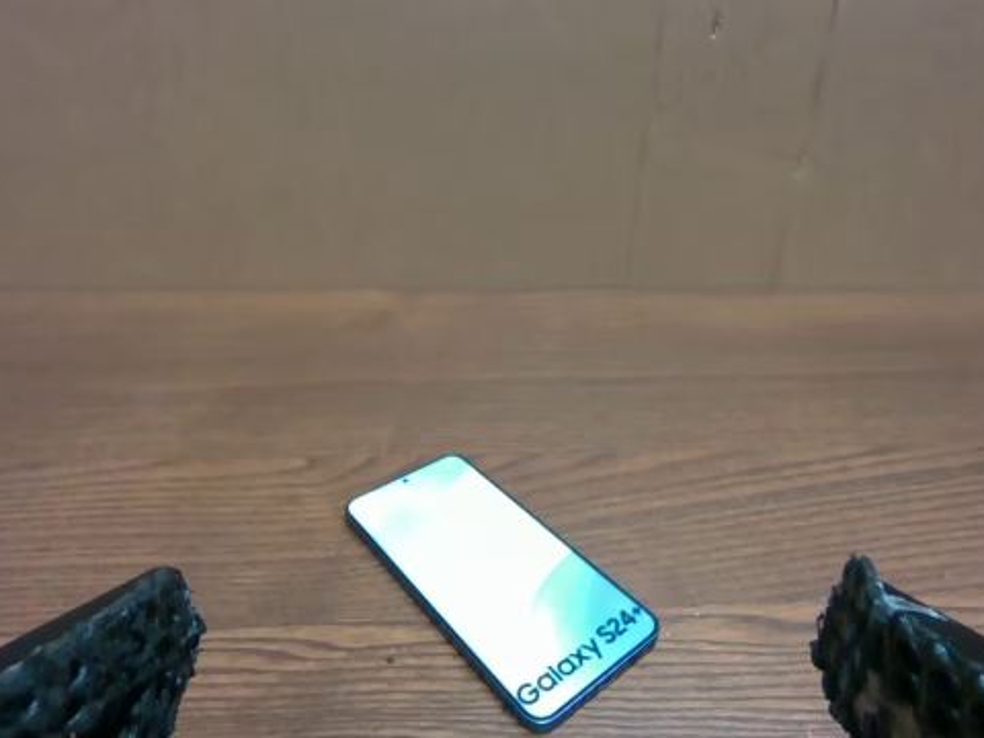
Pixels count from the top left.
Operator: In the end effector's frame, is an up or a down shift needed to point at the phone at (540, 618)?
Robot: It's down in the gripper's frame.
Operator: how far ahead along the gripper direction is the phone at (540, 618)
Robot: Close to 14 cm.
